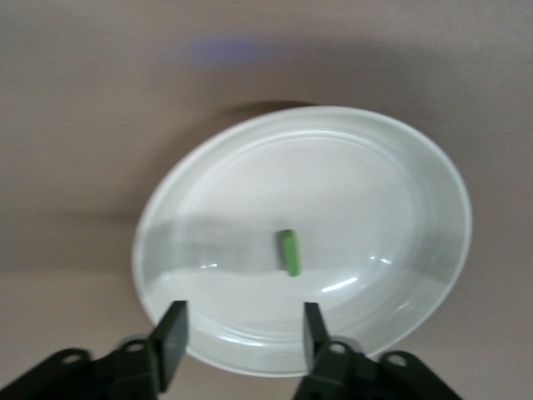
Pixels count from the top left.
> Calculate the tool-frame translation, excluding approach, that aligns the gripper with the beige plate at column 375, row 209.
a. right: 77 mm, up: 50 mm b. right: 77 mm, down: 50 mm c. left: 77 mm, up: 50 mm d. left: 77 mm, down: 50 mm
a.
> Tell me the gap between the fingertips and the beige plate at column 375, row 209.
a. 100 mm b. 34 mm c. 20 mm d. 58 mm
a.
